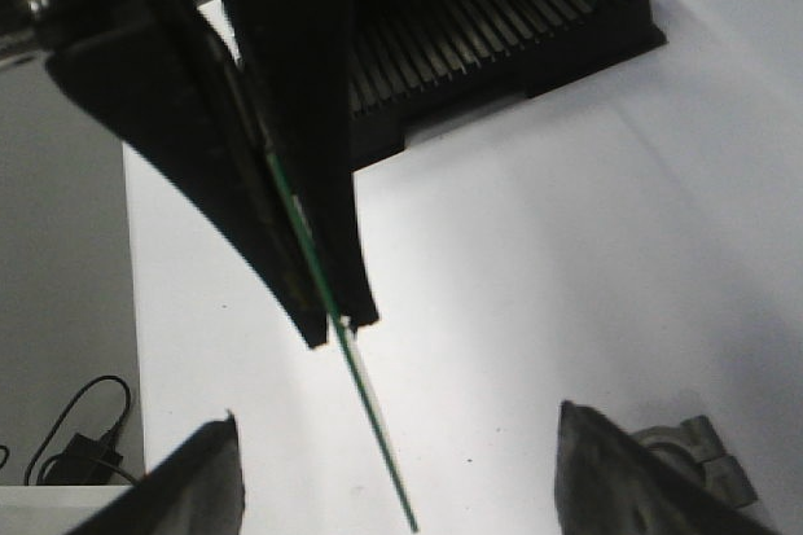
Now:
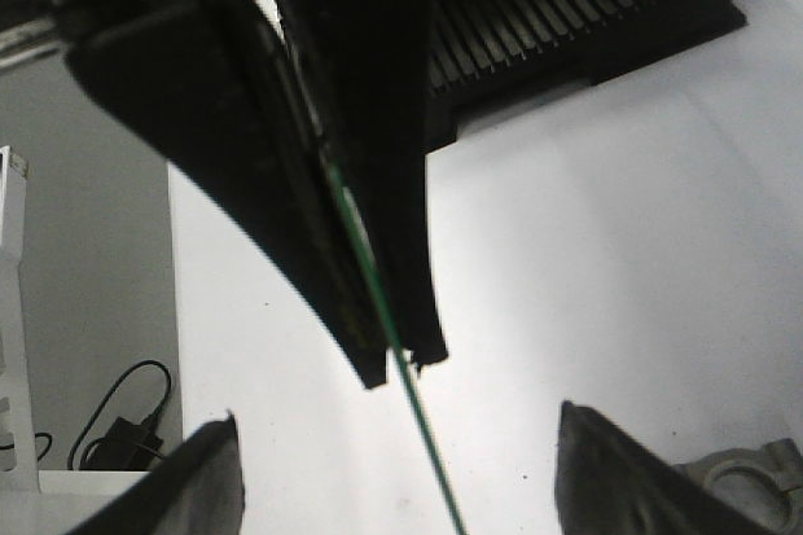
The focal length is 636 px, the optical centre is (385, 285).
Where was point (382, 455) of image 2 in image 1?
[337, 446]
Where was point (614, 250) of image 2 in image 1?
[549, 250]
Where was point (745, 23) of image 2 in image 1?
[665, 42]
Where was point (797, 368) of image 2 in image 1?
[710, 352]
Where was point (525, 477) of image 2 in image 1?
[469, 460]
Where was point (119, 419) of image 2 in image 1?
[77, 435]
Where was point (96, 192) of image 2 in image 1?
[51, 206]
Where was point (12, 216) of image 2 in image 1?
out of view
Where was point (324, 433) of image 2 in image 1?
[281, 428]
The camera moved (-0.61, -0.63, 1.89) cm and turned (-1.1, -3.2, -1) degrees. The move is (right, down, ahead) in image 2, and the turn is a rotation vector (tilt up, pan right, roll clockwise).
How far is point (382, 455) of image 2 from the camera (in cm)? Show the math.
Match in image 1: (337, 446)
Lens distortion: small
Corrected for the turn = (337, 446) rotated by (1.1, 3.2, 1) degrees = (370, 432)
Parallax in y = 432 - 455 = -23 px
Pixels from centre = 432 - 285 = 147 px
Depth = (focal length × move down - pixels from centre × move ahead) / parallax = (636 × (-0.63) - 147 × 1.89) / (-23) = (-400.68 - 277.83) / (-23) = -678.51 / (-23) = 29.5 cm
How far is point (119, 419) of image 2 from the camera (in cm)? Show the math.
Match in image 1: (77, 435)
Lens distortion: small
Corrected for the turn = (77, 435) rotated by (1.1, 3.2, 1) degrees = (119, 414)
Parallax in y = 414 - 419 = -5 px, too small to triangulate
Depth by eye ≈ 126.2 cm
